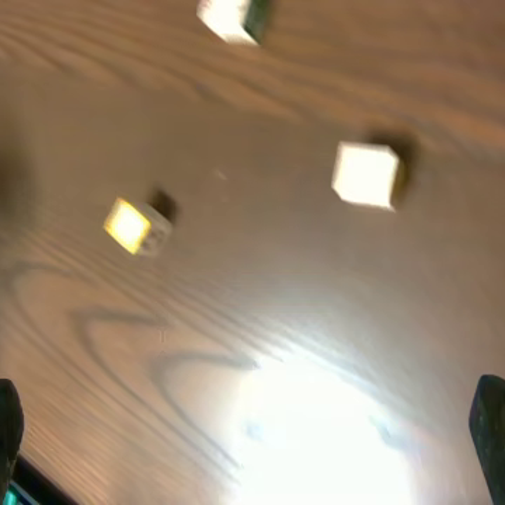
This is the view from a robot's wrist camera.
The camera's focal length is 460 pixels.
Question: How far off is the cube @ (x=139, y=229) from whoever took this picture? Report lengths in cm. A rough figure will do. Reply in plain English.
Answer: The cube @ (x=139, y=229) sits about 35 centimetres away.

Question: sideways + vertical offset from gripper axis to the whitish block @ (x=368, y=162)
Report lengths in cm. A rough figure will do. Reply in plain English.
Answer: You'd go 8 centimetres right and 1 centimetre up.

Question: Which direction, left or right, aligns the end effector with the cube @ (x=139, y=229)? Reply in plain English.
Answer: left

